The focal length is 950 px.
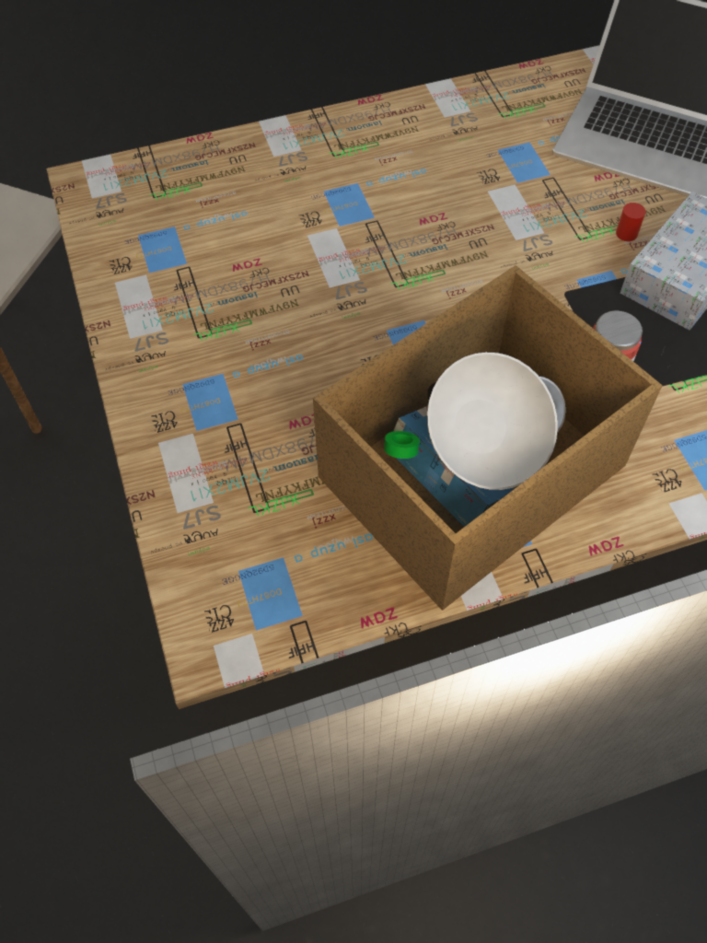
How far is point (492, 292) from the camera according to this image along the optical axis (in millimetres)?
1465

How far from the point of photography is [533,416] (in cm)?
139.8

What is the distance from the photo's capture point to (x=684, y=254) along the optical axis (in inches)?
66.00

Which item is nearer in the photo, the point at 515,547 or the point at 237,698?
the point at 515,547

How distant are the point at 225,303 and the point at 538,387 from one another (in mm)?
637

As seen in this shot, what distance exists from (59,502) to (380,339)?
3.876 ft

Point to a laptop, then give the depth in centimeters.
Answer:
(646, 98), 198.4 centimeters

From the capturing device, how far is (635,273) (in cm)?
167.6

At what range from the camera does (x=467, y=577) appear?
1378 millimetres

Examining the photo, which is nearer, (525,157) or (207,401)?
(207,401)

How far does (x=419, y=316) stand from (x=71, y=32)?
2527 millimetres

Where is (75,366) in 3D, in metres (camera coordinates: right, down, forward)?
(-0.792, -0.298, 2.704)

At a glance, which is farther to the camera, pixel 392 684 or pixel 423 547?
pixel 423 547

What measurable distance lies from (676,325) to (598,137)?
19.31 inches

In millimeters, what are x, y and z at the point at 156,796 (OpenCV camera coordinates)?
(-186, 307, 898)

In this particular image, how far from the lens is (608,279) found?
175.2 cm

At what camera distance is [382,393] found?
1.456m

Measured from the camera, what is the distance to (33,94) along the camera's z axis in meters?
3.324

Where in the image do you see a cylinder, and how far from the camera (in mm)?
[631, 222], 1760 mm
